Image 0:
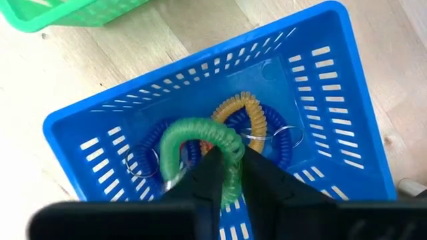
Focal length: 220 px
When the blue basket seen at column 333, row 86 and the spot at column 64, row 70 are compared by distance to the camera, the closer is the blue basket seen at column 333, row 86.
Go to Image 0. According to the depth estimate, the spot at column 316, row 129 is 15.4 centimeters from the camera.
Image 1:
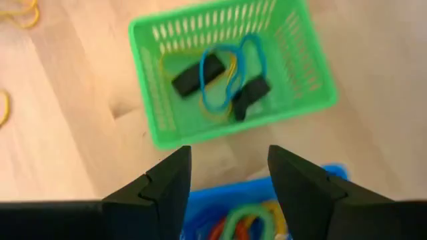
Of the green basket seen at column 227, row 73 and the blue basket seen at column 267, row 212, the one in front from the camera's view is the blue basket.
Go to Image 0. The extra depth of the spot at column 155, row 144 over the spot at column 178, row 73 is 4.6 centimeters.
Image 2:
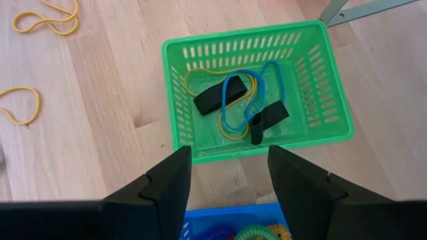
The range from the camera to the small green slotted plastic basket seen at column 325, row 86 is 20.5 centimeters.
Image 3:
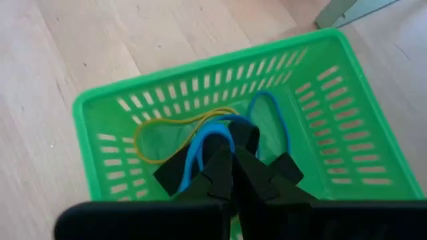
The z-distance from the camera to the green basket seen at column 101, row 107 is 11.4 centimeters.
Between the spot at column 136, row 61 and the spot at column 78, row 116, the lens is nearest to the spot at column 78, row 116.
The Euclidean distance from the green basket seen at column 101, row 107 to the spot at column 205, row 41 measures 10.5 centimeters.
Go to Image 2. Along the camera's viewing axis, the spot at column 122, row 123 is 24.1 centimeters out.
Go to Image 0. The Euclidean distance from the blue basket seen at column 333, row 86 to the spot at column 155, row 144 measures 12.0 centimeters.
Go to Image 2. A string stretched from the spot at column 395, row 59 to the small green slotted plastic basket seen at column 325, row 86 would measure 13.2 centimeters.
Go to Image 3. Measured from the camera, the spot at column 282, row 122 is 16.8 centimeters away.
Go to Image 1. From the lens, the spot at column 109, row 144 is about 22.5 centimeters away.
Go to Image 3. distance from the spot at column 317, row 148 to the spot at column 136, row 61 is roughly 15.7 centimeters
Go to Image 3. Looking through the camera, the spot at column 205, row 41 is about 18.2 centimeters away.
